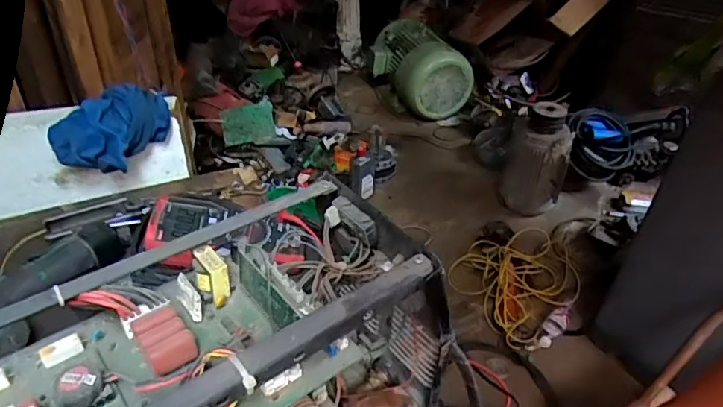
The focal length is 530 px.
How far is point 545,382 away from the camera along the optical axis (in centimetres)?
139.0

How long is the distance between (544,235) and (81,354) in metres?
1.43

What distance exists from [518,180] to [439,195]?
0.811ft

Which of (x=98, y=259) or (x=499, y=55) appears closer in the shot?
(x=98, y=259)

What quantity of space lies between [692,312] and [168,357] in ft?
4.03

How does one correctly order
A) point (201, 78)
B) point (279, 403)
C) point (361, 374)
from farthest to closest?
point (201, 78)
point (361, 374)
point (279, 403)

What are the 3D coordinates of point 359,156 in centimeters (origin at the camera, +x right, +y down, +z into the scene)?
(-0.5, -13.8, 154.7)

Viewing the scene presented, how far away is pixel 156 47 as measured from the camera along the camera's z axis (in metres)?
1.08

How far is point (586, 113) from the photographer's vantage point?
4.996 ft

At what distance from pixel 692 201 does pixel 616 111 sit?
1.992 feet

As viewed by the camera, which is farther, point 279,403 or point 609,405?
point 609,405

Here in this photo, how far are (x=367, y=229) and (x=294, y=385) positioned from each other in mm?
130

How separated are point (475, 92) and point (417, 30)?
11.69 inches

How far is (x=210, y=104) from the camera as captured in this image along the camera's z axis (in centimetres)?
151.2

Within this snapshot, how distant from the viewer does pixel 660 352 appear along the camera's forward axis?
4.263ft

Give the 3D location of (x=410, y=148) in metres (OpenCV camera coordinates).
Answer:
(0.159, -0.179, 1.729)

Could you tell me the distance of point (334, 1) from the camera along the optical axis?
1.54 m

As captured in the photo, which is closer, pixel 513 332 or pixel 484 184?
pixel 513 332

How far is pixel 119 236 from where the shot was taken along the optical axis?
632mm

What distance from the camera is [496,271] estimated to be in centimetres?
150.1

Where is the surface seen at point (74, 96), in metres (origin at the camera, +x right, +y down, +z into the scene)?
(-0.473, -0.176, 0.875)

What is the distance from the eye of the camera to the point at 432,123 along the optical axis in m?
1.76

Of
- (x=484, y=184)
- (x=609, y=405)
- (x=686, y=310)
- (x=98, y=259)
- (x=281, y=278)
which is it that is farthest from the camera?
(x=484, y=184)
